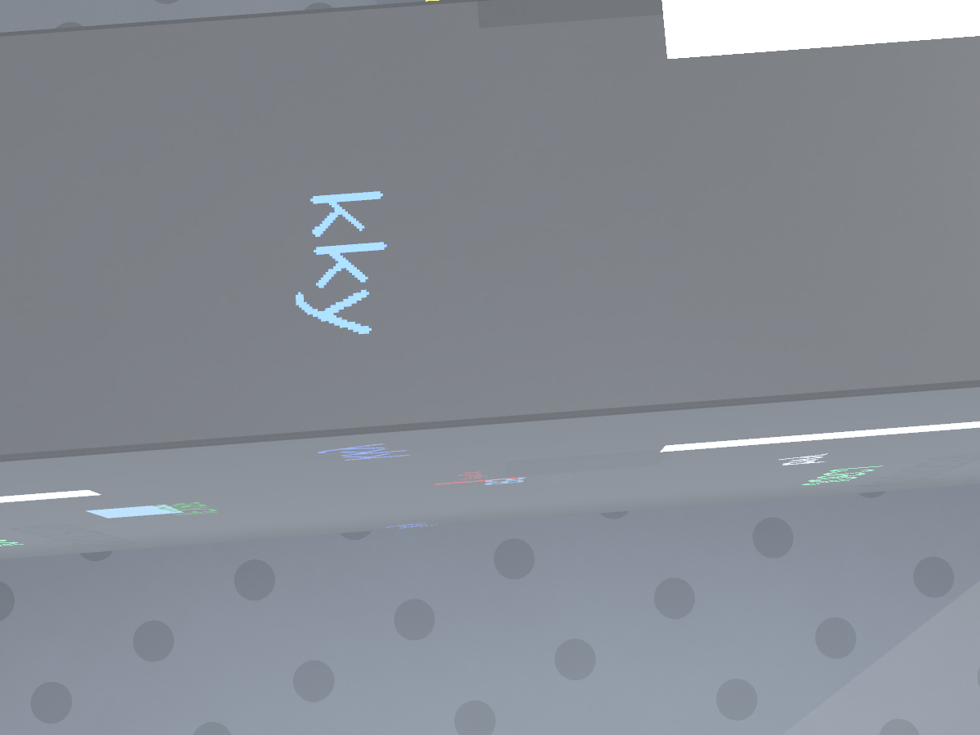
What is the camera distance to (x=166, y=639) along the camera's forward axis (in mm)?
419

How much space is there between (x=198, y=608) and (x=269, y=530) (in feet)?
0.123

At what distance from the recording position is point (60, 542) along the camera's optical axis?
381 mm

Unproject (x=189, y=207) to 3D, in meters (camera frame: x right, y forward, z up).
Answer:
(-0.037, 0.235, 0.020)

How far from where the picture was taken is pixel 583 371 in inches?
9.14

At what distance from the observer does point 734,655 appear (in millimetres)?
418

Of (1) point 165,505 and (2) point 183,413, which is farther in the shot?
(1) point 165,505

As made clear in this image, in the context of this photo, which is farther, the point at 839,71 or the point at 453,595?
the point at 453,595

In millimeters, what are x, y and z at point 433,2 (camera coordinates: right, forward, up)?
(-7, 239, 46)

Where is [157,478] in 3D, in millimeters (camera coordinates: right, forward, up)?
(-47, 267, -16)

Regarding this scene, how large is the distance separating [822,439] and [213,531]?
0.476 ft

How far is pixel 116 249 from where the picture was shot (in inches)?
9.22

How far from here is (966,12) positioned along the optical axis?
23.9 cm

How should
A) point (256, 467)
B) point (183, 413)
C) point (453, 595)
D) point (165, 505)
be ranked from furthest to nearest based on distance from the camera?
point (453, 595), point (165, 505), point (256, 467), point (183, 413)

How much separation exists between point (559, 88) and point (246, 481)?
0.267 feet

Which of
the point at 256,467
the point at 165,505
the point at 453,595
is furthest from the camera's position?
the point at 453,595

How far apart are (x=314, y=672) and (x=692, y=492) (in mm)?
98

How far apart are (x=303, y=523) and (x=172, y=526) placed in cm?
3.0

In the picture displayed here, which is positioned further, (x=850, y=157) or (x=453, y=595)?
(x=453, y=595)

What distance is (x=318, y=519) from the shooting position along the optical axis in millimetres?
373

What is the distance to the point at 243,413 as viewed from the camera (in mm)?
231

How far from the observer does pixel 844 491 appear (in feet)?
1.350
